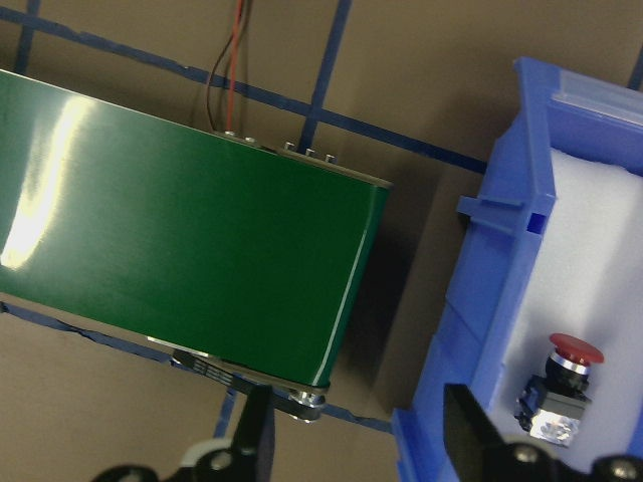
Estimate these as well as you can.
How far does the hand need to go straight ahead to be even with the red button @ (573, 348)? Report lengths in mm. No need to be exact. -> About 180 mm, forward only.
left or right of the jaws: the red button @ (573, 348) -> Should be right.
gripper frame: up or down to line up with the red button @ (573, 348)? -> The gripper should go down.
